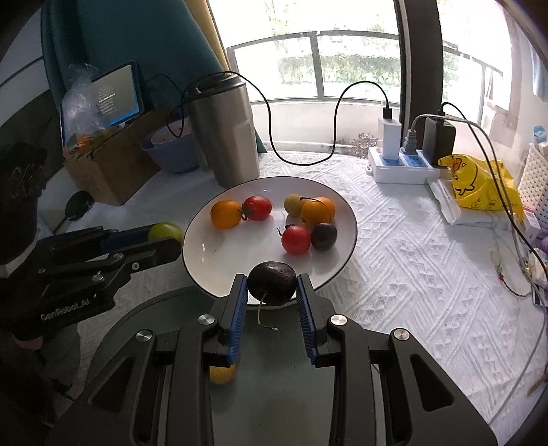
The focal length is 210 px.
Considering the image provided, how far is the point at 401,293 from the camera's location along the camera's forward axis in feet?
0.514

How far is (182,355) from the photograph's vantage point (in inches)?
2.24

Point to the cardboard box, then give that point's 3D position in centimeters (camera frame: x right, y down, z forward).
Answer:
[116,161], at (-30.1, -12.2, 31.9)

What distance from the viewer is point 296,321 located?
16.1cm

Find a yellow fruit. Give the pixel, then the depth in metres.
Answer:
[223,374], 0.119 metres

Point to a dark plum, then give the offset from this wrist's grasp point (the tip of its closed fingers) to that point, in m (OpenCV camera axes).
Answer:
(272, 282), offset (0.000, -0.005, -0.016)

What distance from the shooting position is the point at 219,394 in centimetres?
12.2

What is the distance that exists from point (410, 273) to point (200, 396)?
0.199m

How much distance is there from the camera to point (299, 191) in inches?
10.18

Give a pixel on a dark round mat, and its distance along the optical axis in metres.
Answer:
[144,319], 0.178 metres

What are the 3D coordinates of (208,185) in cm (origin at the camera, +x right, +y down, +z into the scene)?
(-10.6, -6.5, 34.3)

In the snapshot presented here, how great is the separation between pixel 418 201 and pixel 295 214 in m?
0.170

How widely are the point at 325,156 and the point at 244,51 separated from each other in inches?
70.14

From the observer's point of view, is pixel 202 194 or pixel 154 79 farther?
pixel 154 79

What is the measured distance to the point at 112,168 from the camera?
31.1cm

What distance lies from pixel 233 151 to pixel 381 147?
0.218 metres

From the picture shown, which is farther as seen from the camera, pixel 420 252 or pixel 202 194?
pixel 202 194

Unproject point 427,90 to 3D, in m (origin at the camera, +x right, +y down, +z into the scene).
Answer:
(0.268, -0.229, 0.230)

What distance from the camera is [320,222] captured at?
211mm

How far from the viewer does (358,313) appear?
0.513ft

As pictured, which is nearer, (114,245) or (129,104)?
(114,245)
